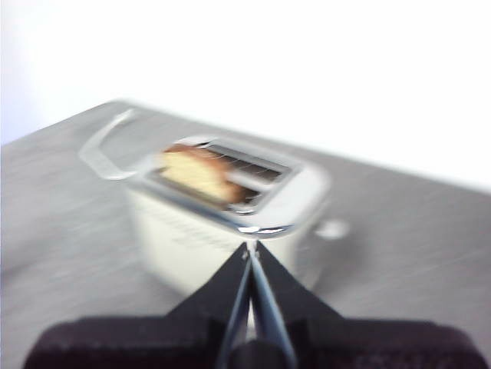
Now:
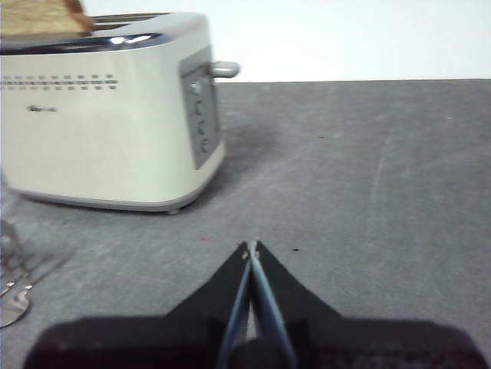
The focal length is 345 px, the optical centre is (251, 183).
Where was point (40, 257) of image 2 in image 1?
hidden
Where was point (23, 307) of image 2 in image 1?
out of view
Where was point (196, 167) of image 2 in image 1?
hidden
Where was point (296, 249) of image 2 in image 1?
out of view
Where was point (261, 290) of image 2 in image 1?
on the gripper
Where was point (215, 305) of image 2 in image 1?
on the gripper
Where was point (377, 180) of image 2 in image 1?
hidden
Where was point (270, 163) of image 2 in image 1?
[360, 286]
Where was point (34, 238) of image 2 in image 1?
hidden
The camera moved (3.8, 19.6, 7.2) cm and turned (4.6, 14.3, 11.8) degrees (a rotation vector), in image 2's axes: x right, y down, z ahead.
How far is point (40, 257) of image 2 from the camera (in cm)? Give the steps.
Same point in image 1: hidden, so can't triangulate
Estimated depth ≈ 33.1 cm
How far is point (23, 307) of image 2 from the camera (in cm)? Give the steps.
Same point in image 1: out of view, so can't triangulate
Estimated depth ≈ 27.9 cm
